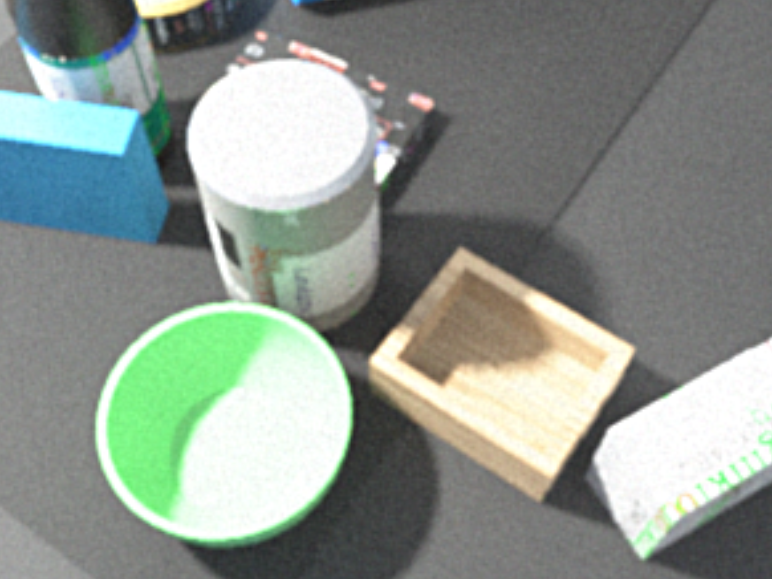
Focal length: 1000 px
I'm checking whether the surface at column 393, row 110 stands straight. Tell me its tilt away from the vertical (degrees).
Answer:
90
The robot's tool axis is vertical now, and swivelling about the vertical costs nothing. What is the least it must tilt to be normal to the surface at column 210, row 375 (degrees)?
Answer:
44
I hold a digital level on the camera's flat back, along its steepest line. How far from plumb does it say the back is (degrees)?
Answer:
60
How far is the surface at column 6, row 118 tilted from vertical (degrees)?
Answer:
90
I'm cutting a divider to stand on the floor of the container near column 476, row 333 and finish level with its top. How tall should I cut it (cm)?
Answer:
2.4
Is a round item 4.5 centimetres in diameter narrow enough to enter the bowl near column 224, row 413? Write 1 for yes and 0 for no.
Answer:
1
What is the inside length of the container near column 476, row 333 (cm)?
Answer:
7.4
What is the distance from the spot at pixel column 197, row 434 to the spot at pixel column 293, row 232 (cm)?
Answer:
11.0
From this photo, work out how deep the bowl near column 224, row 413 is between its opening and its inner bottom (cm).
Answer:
3.9
